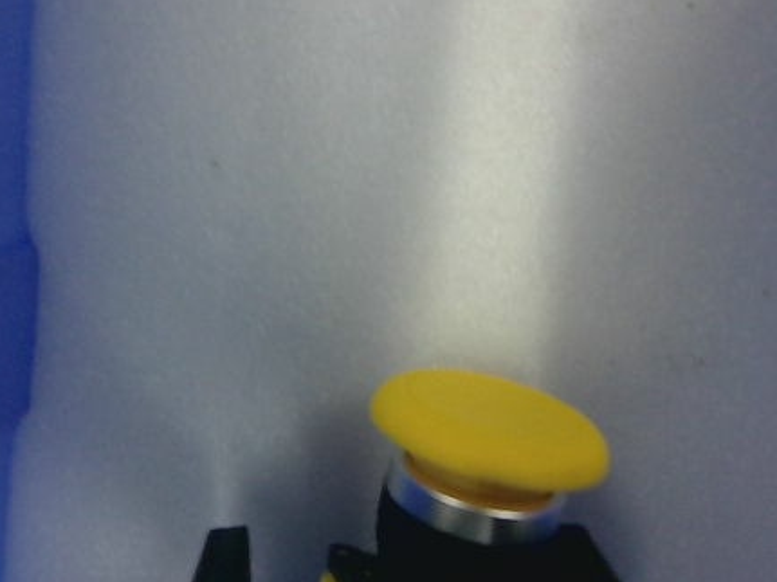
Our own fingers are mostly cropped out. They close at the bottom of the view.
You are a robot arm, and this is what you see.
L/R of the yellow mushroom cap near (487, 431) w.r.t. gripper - right
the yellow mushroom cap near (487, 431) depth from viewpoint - 14.6 cm
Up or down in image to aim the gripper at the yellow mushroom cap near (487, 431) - up
